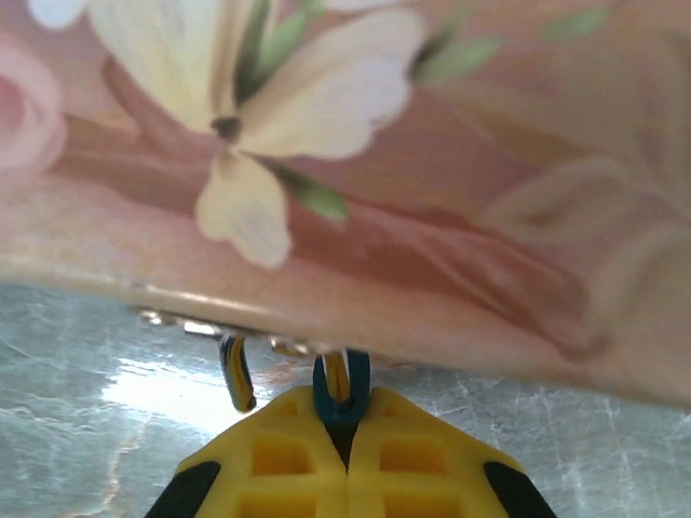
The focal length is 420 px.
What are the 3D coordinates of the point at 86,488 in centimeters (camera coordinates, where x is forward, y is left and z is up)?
(12.9, 8.1, -7.2)

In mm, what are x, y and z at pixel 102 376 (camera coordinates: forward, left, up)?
(126, 75, -36)

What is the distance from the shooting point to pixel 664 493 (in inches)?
4.84

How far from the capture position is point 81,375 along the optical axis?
12.6 cm

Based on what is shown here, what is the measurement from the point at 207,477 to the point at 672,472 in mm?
134

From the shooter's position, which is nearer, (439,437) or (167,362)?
(439,437)

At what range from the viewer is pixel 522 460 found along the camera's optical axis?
124 mm

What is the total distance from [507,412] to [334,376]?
0.07 m

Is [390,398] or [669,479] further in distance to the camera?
[669,479]

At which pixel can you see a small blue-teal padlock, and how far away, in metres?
(342, 392), 0.080 metres

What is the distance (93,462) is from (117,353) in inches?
1.41

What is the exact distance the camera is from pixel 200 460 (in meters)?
0.07

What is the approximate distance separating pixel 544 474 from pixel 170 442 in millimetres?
113

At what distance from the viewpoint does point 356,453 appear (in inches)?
2.58

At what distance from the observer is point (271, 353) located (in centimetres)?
12.4

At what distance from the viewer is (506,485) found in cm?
5.8

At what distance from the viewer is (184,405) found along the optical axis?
4.96 inches
